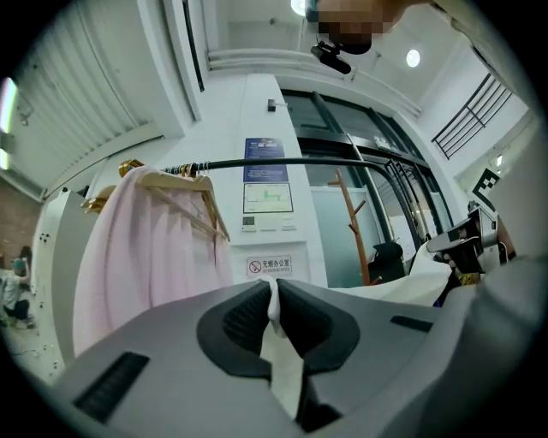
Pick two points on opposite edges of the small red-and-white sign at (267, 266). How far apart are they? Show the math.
Real size ≈ 25.8 cm
Edge pixels: (245, 267), (292, 265)
Size in the image = √((292 − 245)² + (267 − 265)²) = 47 px
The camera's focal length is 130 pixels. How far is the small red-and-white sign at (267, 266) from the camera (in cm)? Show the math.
Distance from the camera = focal length × real size ÷ size in the image = 130 × 25.8 ÷ 47 = 71.4 cm
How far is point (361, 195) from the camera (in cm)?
134.3
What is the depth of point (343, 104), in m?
2.41
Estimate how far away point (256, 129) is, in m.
1.03
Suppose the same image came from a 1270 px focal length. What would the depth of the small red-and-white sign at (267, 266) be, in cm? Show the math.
Distance from the camera = focal length × real size ÷ size in the image = 1270 × 25.8 ÷ 47 = 697.1 cm
